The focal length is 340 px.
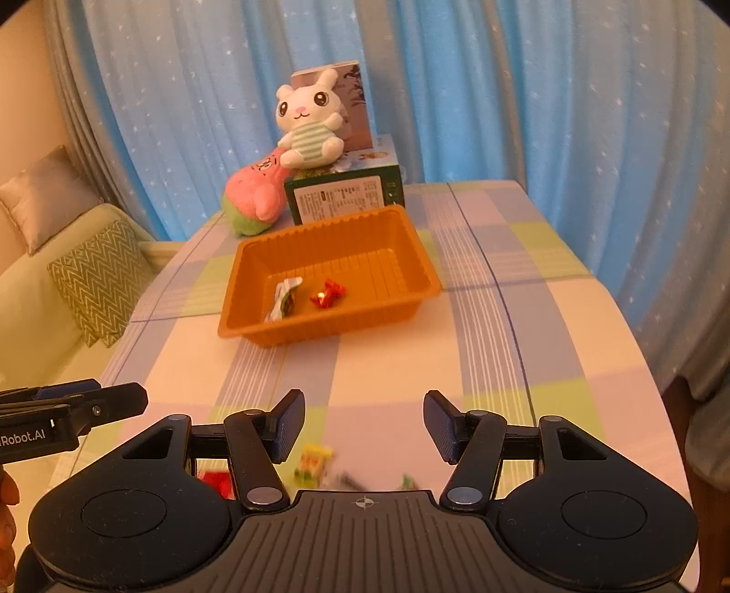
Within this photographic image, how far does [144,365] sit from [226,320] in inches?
7.81

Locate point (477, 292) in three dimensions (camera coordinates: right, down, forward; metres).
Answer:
(0.158, -0.032, 0.458)

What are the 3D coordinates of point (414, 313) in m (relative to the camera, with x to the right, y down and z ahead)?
(0.063, -0.003, 0.433)

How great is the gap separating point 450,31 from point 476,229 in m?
0.524

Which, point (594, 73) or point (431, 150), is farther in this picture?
point (431, 150)

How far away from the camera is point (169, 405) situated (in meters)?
0.395

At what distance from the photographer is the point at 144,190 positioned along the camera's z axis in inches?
47.28

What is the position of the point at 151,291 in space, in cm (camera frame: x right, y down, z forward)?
(-44.4, -5.1, 61.0)

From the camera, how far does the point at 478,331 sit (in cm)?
40.8

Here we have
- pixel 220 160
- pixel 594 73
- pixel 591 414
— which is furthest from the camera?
pixel 220 160

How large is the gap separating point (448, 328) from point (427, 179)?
1.832 feet

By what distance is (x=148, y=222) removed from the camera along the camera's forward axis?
1314mm

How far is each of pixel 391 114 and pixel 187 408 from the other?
0.721 meters

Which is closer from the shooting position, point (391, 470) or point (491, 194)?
point (391, 470)

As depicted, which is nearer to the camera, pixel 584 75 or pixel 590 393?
pixel 590 393

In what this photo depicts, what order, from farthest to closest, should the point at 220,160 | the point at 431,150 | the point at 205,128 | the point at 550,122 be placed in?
the point at 220,160 → the point at 205,128 → the point at 431,150 → the point at 550,122

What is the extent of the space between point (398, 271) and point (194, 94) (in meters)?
0.950

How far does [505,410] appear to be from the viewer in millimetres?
323

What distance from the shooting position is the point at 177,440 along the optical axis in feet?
0.236

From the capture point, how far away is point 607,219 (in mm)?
696

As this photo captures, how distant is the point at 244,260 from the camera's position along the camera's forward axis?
507mm

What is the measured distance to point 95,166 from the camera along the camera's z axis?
3.572 ft

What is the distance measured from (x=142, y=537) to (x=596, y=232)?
0.987 meters
